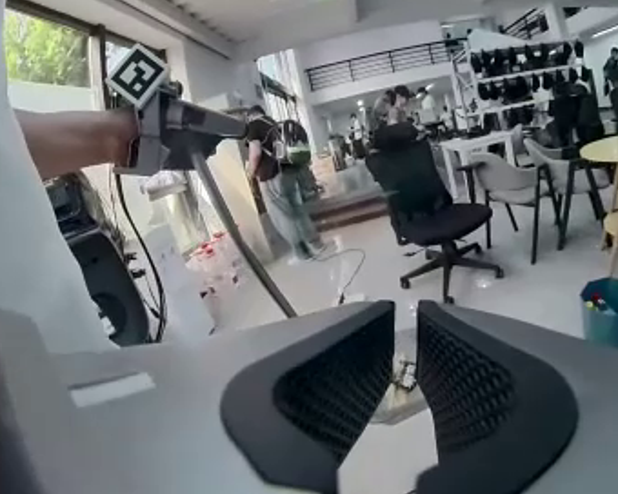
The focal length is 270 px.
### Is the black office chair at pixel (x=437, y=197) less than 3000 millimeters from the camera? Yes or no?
Yes.

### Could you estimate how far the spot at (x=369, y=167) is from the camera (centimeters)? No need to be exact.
183 centimeters.

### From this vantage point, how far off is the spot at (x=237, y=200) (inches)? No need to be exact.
121 inches.

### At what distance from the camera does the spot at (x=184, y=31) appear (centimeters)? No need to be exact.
253 centimeters.

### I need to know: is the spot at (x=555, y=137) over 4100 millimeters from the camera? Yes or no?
No.

